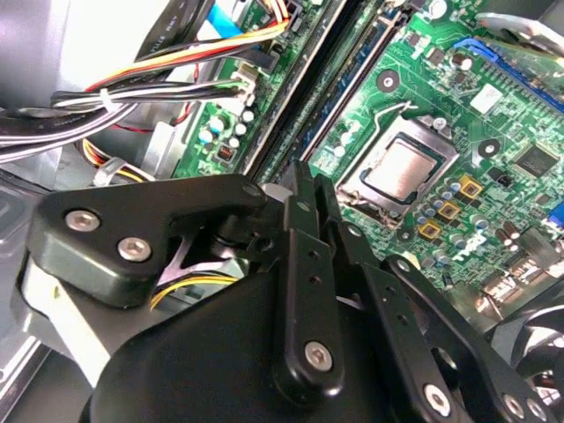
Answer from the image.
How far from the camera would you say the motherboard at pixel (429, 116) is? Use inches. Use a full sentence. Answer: The motherboard at pixel (429, 116) lies at roughly 7.6 in from the camera.
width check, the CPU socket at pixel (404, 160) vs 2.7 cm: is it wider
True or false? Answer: true
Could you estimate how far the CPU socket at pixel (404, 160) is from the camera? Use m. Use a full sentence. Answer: The range from the camera to the CPU socket at pixel (404, 160) is 0.204 m.
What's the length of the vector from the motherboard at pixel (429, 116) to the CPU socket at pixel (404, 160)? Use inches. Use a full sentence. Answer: Taking depth into account, the motherboard at pixel (429, 116) and the CPU socket at pixel (404, 160) are 1.1 in apart.
